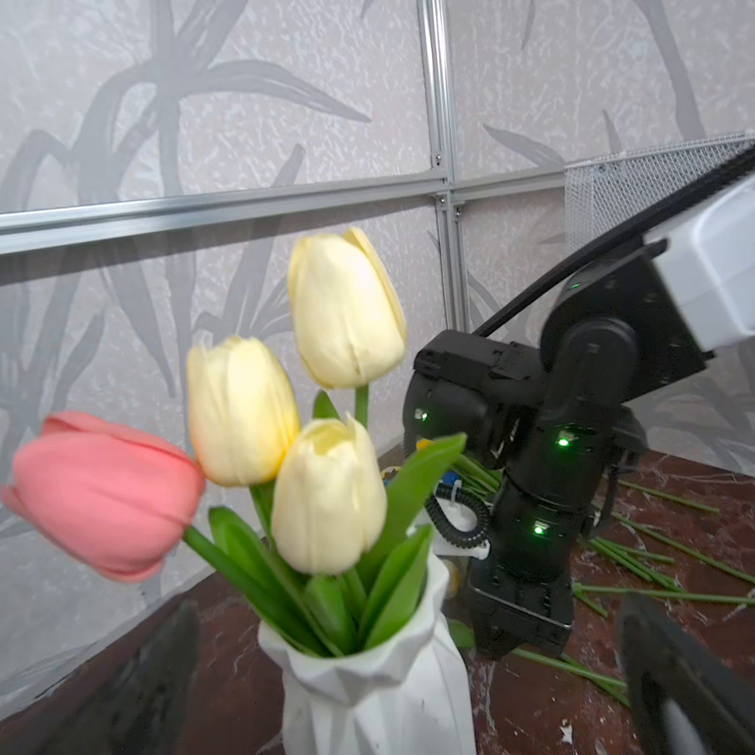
A horizontal scan of the image sees the cream tulip located at x=348, y=318 before the pink artificial tulip located at x=109, y=489. At which edge, right or left, does the scan finish?
Answer:
Left.
From the viewpoint of someone standing in front of the camera but facing toward the lens, on which side, right or left, does the cream tulip located at x=348, y=318 sit relative to the pink artificial tulip located at x=109, y=489?
Answer:
Left.
